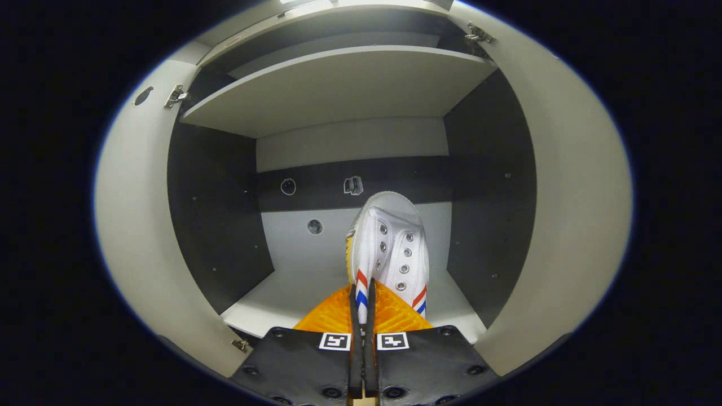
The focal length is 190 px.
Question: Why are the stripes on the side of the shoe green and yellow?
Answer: The stripes aren't green and yellow; they are red and blue.

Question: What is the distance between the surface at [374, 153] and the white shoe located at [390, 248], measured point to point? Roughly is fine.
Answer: 0.28 m

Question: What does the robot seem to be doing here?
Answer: It seems to be putting a shoe into a cabinet or taking it out.

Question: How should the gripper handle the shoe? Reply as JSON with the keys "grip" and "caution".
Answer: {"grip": "Pinch the upper edge by the opening between the two fingers", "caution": "Hold firmly enough that it doesn't slip, but avoid crushing the soft upper"}

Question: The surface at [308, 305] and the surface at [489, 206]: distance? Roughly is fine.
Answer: 0.39 m

